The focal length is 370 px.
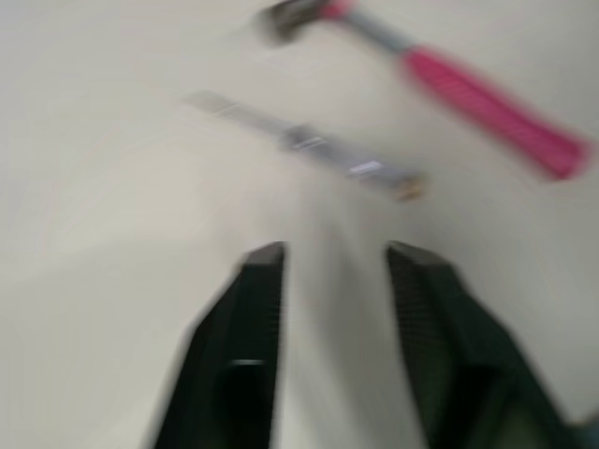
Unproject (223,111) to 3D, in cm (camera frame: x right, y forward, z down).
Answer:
(-4.1, 19.6, -6.0)

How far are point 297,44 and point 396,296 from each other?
0.545 ft

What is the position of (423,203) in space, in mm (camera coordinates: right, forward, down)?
(60, 177, -10)

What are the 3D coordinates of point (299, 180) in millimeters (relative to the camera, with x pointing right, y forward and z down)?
(0, 184, -22)

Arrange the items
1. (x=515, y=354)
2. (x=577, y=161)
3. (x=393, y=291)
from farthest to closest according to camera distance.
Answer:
(x=577, y=161)
(x=393, y=291)
(x=515, y=354)

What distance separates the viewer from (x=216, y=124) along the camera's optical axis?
0.638ft

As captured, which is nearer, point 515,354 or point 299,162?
point 515,354

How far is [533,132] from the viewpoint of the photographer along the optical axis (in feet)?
0.57

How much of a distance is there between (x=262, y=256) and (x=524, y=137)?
155mm

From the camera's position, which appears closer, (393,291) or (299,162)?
(393,291)

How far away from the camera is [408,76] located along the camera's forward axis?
0.20m

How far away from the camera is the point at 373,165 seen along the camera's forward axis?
7.27 inches

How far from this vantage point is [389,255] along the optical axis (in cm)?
10.2

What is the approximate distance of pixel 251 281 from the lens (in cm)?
7.5

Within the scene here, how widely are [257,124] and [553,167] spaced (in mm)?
146

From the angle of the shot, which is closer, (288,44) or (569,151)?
(569,151)

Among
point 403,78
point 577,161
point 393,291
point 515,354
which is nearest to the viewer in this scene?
point 515,354

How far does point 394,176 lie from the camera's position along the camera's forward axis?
0.598 feet

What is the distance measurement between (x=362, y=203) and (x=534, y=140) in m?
0.09

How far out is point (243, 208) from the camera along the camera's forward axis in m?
0.18

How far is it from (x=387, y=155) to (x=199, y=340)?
14.6 cm

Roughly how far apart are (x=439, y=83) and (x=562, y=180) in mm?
77

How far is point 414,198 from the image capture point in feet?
0.58
